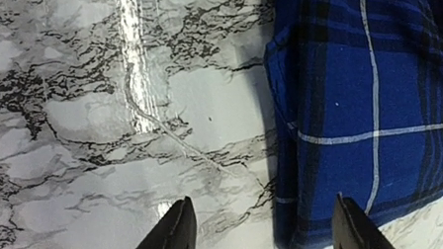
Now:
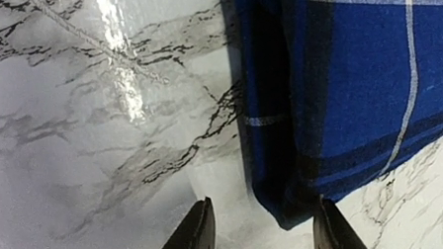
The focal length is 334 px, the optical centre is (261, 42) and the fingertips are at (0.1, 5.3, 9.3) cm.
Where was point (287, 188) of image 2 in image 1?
[292, 236]
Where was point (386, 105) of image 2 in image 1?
[353, 195]
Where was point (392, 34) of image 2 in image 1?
[360, 156]
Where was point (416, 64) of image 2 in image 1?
[378, 171]
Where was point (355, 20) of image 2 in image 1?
[334, 152]
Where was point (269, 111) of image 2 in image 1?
[294, 194]
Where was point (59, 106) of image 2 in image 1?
[174, 187]
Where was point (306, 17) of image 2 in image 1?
[306, 149]
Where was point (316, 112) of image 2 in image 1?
[308, 196]
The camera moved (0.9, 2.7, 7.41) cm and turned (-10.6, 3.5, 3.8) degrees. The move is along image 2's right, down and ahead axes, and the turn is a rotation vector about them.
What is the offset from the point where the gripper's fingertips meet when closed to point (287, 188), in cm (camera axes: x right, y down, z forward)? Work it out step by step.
Same point in image 1: (292, 236)
Lens distortion: too large to triangulate
Estimated depth ≈ 10.0 cm
Right of the camera ≈ 0.8 cm
Down from the camera ≈ 4.7 cm
Offset = (right, down, depth) - fingertips = (0.8, 4.7, 10.0) - (0.1, 5.3, 9.3) = (0.7, -0.6, 0.7) cm
Between the fingers? maybe
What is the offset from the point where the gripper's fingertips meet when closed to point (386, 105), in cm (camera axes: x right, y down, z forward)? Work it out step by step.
Same point in image 1: (353, 195)
Lens distortion: too large to triangulate
Estimated depth ≈ 9.6 cm
Right of the camera ≈ 3.8 cm
Down from the camera ≈ 1.9 cm
Offset = (right, down, depth) - fingertips = (3.8, 1.9, 9.6) - (0.1, 5.3, 9.3) = (3.7, -3.4, 0.3) cm
Between the fingers? no
